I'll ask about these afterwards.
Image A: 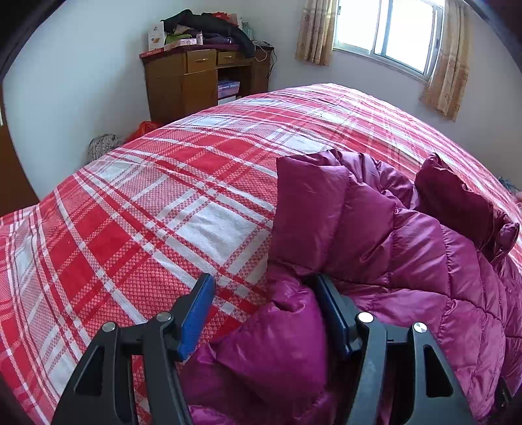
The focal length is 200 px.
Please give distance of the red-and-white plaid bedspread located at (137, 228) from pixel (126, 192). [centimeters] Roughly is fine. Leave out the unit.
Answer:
5
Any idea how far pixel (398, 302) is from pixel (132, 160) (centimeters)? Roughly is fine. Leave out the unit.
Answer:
29
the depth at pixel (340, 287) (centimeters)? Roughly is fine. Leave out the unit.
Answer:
11
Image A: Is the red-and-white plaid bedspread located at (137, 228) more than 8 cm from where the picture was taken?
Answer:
Yes.
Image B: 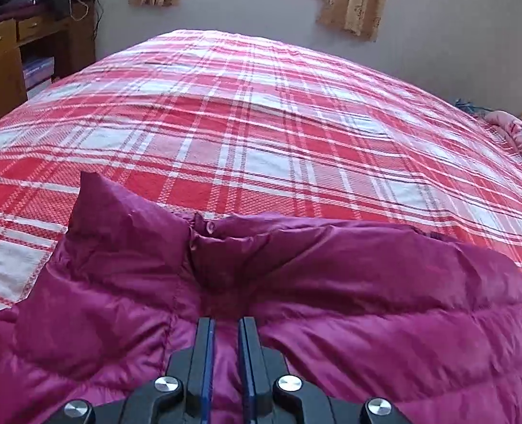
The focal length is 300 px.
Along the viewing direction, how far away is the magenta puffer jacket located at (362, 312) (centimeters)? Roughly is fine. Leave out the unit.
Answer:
14
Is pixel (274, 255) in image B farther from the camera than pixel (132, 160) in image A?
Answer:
No.
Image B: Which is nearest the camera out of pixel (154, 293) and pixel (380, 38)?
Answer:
pixel (154, 293)
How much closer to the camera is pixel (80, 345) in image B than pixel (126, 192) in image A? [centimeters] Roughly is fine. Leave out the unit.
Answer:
6
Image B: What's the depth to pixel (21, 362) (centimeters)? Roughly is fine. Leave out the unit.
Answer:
9
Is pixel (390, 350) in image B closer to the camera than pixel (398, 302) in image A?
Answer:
No.
